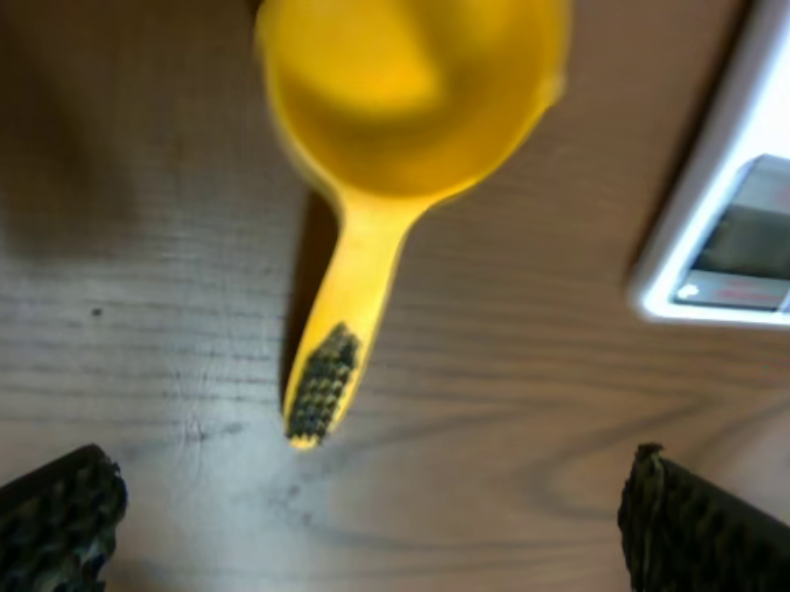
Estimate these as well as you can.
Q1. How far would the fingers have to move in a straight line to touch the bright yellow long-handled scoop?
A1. 10.2 cm

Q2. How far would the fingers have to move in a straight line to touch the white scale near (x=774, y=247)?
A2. 18.1 cm

